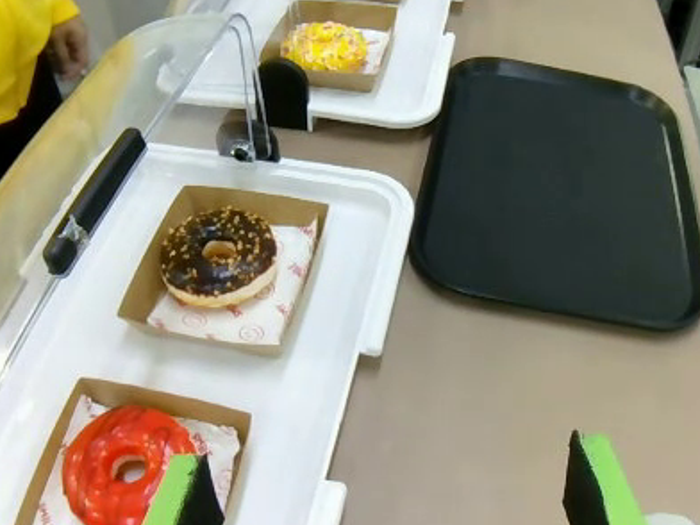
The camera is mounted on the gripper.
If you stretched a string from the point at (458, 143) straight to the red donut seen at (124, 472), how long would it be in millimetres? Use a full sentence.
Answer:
The vector from the point at (458, 143) to the red donut seen at (124, 472) has a length of 435 millimetres.
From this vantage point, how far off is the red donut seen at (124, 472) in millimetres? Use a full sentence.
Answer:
The distance from the camera to the red donut seen at (124, 472) is 393 millimetres.
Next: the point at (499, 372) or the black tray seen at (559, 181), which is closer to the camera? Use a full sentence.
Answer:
Between the point at (499, 372) and the black tray seen at (559, 181), the one closer to the camera is the point at (499, 372).
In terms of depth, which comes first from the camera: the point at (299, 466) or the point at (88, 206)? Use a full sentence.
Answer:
For the point at (299, 466) versus the point at (88, 206), closer to the camera is the point at (88, 206).
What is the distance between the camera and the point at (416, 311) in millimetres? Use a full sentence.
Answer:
The z-distance from the camera to the point at (416, 311) is 504 millimetres.
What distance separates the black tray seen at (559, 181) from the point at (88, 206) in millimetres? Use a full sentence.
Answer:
distance from the black tray seen at (559, 181) to the point at (88, 206) is roughly 454 millimetres
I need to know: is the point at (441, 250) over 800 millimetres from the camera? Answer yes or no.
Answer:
No
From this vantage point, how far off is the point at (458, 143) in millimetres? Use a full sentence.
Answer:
The distance between the lens and the point at (458, 143) is 632 millimetres.
